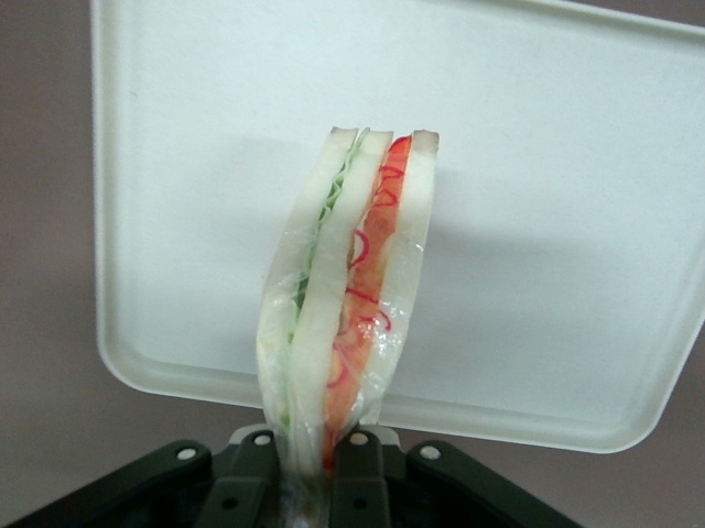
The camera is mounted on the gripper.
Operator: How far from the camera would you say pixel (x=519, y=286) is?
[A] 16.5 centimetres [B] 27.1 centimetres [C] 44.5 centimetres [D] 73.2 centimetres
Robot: [B] 27.1 centimetres
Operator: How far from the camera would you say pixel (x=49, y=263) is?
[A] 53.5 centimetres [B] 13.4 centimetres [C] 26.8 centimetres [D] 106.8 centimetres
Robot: [C] 26.8 centimetres
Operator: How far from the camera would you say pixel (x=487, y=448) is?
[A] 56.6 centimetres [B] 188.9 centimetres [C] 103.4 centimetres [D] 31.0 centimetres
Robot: [D] 31.0 centimetres
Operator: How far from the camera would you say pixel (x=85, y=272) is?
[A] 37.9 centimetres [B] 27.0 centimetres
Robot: [B] 27.0 centimetres
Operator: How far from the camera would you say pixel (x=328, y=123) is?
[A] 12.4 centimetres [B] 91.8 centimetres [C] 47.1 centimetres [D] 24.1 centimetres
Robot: [D] 24.1 centimetres
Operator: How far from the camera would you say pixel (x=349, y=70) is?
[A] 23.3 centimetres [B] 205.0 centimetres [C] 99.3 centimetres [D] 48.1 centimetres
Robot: [A] 23.3 centimetres
